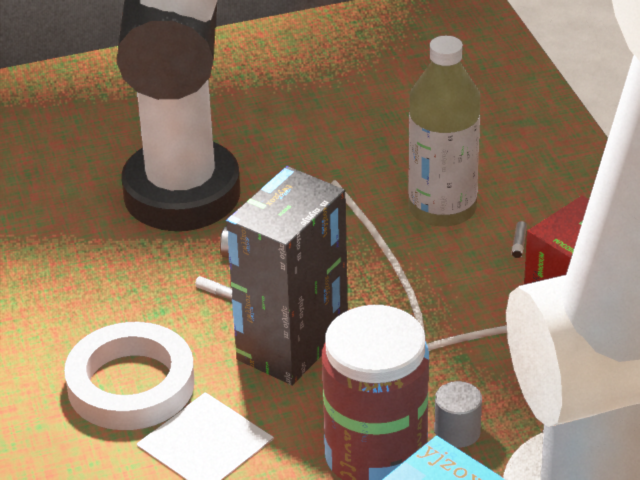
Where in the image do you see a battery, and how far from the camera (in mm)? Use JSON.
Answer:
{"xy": [519, 239], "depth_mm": 1834}

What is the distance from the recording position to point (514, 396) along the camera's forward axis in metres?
1.686

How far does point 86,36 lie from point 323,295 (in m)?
0.559

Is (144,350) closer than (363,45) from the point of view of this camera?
Yes

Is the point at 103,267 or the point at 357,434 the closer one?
the point at 357,434

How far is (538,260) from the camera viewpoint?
1.600 metres

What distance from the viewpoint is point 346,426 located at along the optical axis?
1.560 meters

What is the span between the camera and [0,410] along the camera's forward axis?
1.687m

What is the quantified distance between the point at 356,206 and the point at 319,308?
21.8 cm

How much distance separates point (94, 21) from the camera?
82.44 inches

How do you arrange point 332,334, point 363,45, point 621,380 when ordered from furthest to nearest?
point 363,45
point 332,334
point 621,380

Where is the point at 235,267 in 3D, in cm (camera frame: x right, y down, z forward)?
(-7.3, 2.4, 165.4)

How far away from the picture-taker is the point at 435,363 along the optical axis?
172.0 cm

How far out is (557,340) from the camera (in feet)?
4.566

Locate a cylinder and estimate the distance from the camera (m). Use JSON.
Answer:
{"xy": [458, 413], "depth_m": 1.612}

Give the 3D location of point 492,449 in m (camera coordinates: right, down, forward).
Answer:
(0.147, 0.179, 1.637)

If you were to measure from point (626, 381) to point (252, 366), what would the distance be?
0.422m

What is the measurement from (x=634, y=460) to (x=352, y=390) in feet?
0.749

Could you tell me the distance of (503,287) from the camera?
179.7cm
